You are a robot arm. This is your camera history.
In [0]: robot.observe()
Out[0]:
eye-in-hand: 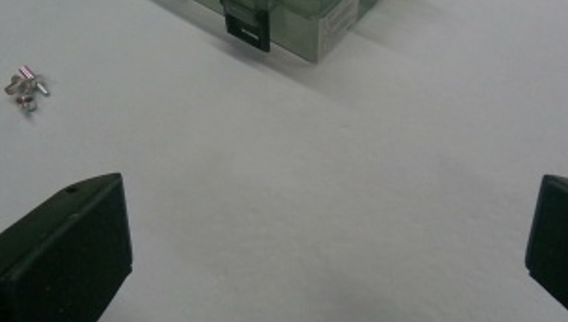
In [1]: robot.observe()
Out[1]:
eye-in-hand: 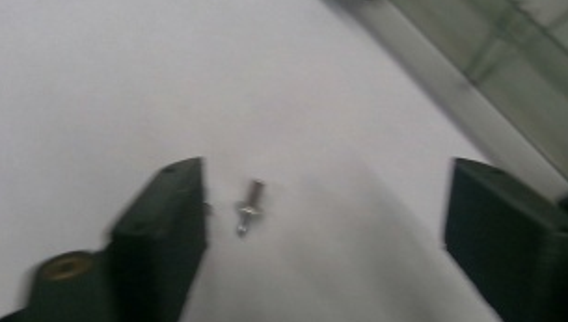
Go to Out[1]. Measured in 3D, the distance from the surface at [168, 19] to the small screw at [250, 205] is 3.2 inches.
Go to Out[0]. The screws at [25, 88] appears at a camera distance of 8.4 inches.
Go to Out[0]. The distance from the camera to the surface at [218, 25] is 9.1 inches.
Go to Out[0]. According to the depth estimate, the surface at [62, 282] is 2.6 inches from the camera.
